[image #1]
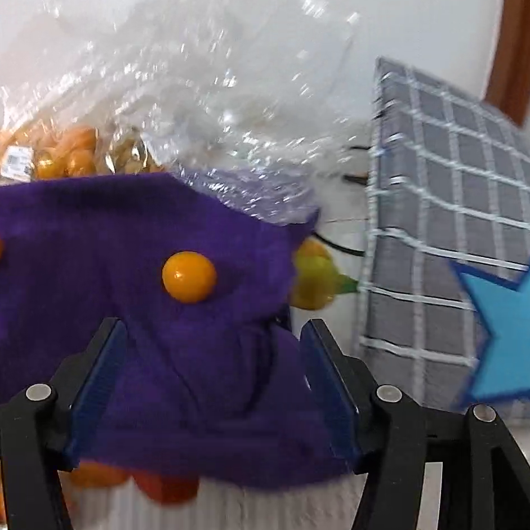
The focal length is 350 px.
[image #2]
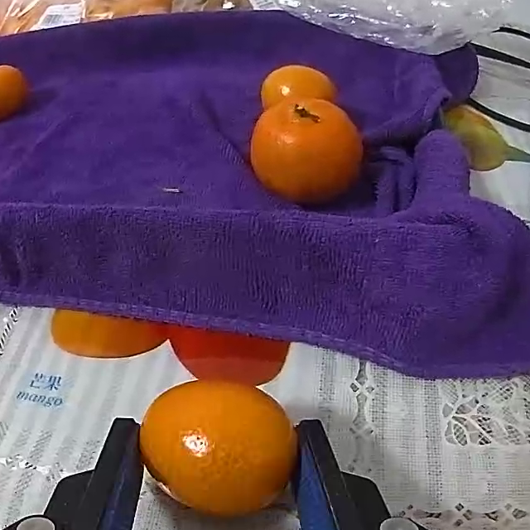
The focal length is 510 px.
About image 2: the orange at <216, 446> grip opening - 1.4 in
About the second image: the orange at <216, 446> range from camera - 4.0 in
